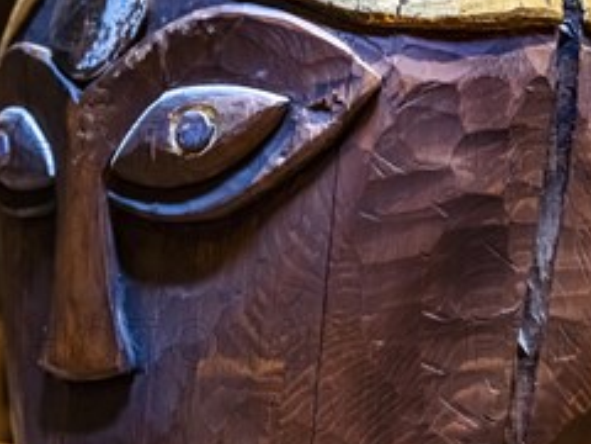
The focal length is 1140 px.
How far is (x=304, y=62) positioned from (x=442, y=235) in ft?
0.37

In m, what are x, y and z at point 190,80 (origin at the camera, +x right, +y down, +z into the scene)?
(-0.05, -0.07, 0.58)

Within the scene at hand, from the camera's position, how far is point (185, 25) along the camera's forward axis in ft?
1.91

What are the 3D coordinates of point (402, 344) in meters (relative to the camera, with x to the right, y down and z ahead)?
(0.05, 0.06, 0.59)

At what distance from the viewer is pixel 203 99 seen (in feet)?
1.88

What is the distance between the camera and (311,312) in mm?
578

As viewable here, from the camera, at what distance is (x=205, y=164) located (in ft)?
1.87

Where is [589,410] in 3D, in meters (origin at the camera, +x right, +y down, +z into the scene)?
(0.16, 0.10, 0.64)

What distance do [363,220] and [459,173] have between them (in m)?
0.05

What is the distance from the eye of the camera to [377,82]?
1.86 feet

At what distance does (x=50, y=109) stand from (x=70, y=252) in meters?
0.08

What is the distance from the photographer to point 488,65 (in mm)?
585

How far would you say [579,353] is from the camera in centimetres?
62

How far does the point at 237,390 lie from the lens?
0.58 meters

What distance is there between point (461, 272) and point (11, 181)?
257 millimetres

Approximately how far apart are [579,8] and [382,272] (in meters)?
0.18

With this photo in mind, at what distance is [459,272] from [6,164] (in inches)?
10.3

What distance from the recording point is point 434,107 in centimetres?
58
